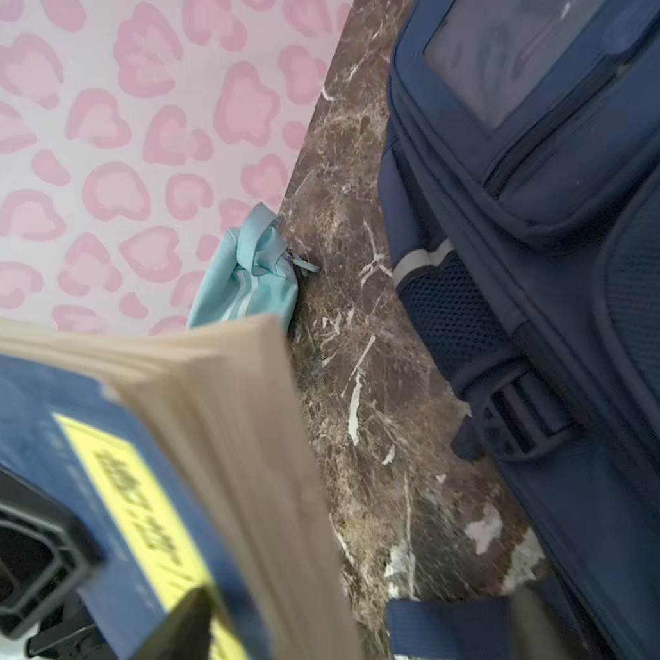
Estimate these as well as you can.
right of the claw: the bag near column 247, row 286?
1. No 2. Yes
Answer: 1
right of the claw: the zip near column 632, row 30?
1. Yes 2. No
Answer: 1
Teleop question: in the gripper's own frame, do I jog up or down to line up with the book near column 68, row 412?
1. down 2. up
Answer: 2
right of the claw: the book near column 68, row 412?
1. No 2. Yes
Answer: 1
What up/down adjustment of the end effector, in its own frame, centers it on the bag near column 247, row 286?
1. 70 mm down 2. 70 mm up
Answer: 1
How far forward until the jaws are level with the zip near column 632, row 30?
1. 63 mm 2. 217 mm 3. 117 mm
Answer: 3
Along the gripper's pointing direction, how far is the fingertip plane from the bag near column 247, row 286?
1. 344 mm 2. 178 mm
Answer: 1
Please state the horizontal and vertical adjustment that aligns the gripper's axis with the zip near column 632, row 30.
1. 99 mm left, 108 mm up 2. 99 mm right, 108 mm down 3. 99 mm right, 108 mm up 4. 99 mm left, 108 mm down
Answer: 3
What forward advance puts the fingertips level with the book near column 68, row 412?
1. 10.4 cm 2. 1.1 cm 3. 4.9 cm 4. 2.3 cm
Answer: 2
